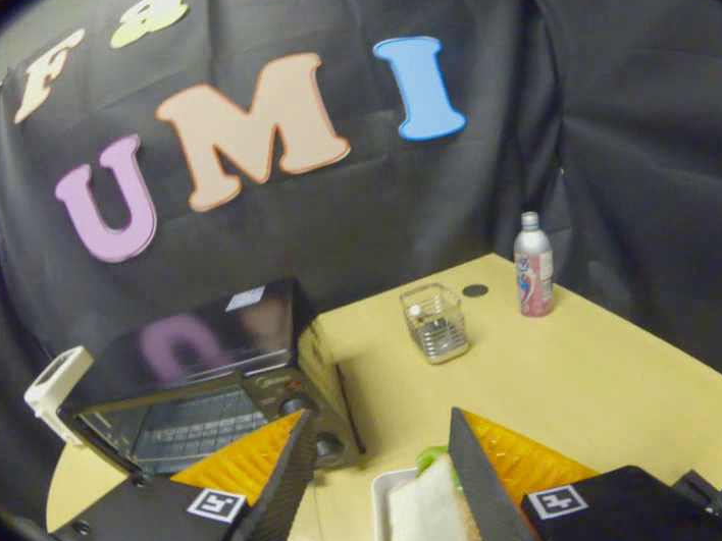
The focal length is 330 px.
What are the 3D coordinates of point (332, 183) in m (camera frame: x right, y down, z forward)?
(-0.061, -0.210, 0.685)

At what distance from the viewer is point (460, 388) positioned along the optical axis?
1.310 ft

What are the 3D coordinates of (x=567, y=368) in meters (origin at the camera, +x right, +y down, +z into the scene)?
(0.270, 0.146, 0.361)

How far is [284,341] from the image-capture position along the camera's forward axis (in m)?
0.28

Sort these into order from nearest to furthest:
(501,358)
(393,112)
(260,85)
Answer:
(501,358), (260,85), (393,112)

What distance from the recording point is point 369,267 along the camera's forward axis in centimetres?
76.1

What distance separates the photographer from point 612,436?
229mm

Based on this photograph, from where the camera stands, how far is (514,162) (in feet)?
2.38

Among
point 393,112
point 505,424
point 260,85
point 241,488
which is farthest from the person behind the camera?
point 393,112

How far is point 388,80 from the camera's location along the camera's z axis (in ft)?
2.02

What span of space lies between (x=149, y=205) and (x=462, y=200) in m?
0.71

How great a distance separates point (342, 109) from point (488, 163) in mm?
362

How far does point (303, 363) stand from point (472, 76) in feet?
2.56

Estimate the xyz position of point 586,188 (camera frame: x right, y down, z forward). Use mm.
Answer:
(590, -261, 715)

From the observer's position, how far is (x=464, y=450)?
0.339 feet

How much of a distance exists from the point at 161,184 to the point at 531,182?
2.916 feet

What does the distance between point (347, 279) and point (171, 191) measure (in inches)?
18.30

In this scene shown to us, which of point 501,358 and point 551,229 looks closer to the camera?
point 501,358

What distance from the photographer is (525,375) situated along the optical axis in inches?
15.01

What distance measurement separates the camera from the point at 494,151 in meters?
0.70

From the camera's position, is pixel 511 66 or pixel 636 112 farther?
pixel 511 66

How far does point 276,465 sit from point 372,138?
2.293 ft

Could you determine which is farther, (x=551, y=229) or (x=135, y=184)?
(x=551, y=229)
